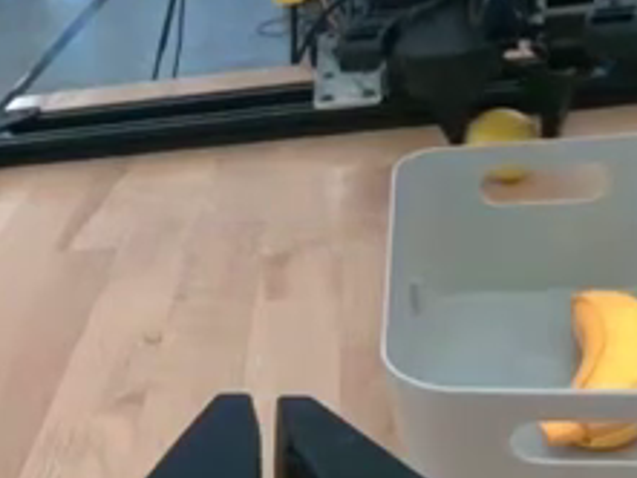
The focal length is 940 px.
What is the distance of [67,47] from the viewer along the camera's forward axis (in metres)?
4.018

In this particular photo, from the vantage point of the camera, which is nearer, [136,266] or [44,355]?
[44,355]

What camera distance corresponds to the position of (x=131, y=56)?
3.764 m

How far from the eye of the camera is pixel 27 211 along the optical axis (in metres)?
0.646

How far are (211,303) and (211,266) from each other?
0.042 metres

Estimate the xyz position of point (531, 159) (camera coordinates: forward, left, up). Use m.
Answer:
(0.459, -0.098, 0.037)

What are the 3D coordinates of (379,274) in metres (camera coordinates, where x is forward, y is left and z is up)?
(0.520, -0.031, -0.020)

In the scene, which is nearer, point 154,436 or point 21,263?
point 154,436

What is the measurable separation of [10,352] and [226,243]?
150 millimetres

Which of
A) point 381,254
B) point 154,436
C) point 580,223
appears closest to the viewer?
point 154,436

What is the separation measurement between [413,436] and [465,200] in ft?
0.581

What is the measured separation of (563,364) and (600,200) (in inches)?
3.29

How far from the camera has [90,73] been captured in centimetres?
363.9

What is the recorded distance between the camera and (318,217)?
588 millimetres

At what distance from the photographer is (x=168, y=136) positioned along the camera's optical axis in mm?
714

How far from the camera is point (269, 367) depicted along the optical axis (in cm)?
45.2

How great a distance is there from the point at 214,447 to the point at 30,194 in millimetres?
620

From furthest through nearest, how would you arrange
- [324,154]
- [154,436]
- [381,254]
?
[324,154] → [381,254] → [154,436]

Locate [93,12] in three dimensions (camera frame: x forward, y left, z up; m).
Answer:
(4.464, 1.097, 1.095)

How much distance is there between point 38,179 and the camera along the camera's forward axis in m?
0.691

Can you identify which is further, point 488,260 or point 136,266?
point 136,266

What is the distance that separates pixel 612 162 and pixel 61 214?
1.184ft

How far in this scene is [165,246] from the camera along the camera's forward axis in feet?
1.886
